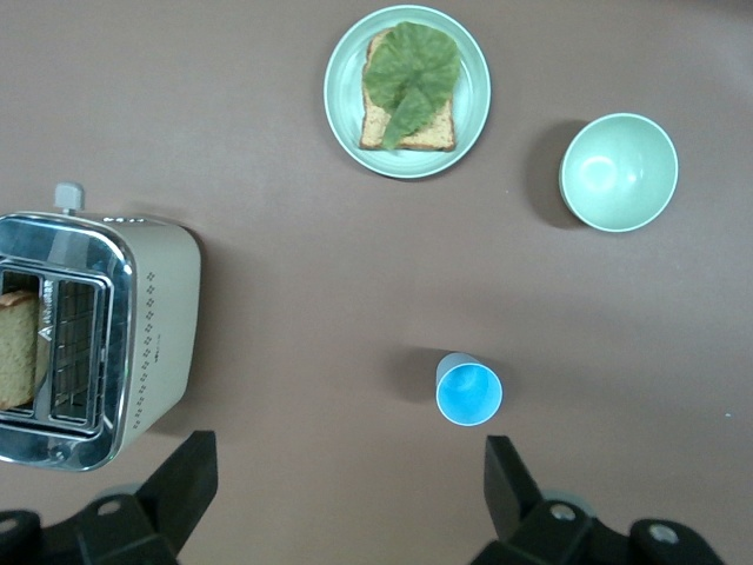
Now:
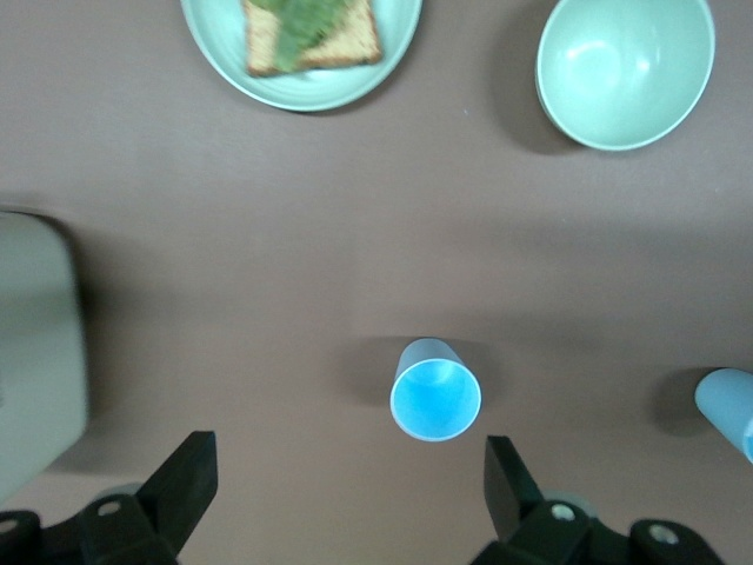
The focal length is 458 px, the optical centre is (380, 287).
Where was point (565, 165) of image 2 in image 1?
[573, 237]
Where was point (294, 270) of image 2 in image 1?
[367, 290]
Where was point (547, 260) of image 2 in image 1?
[554, 304]
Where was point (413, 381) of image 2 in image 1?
[445, 386]
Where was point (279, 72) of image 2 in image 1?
[381, 148]
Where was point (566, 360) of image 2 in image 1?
[561, 382]
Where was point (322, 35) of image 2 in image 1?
[418, 129]
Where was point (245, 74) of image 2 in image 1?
[355, 146]
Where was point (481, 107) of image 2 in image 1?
[518, 190]
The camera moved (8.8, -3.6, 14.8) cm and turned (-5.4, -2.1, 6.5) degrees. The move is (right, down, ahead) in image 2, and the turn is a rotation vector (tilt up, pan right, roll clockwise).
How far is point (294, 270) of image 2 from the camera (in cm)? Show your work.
Same point in image 1: (367, 290)
Lens distortion: small
With the camera's turn undone = (367, 290) rotated by (5.4, 2.1, -6.5) degrees = (382, 247)
Parallax in x = 382 - 294 = 88 px
Pixels from centre = 382 - 380 = 2 px
Depth = (focal length × move right - pixels from centre × move ahead) / parallax = (458 × 8.8 - 2 × 14.8) / 88 = (4030.4 - 29.6) / 88 = 4000.8 / 88 = 45.5 cm
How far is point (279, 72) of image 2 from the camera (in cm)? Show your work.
Same point in image 1: (381, 148)
Lens distortion: small
With the camera's turn undone = (381, 148) rotated by (5.4, 2.1, -6.5) degrees = (379, 99)
Parallax in x = 379 - 279 = 100 px
Pixels from centre = 379 - 380 = -1 px
Depth = (focal length × move right - pixels from centre × move ahead) / parallax = (458 × 8.8 - (-1) × 14.8) / 100 = (4030.4 - (-14.8)) / 100 = 4045.2 / 100 = 40.5 cm
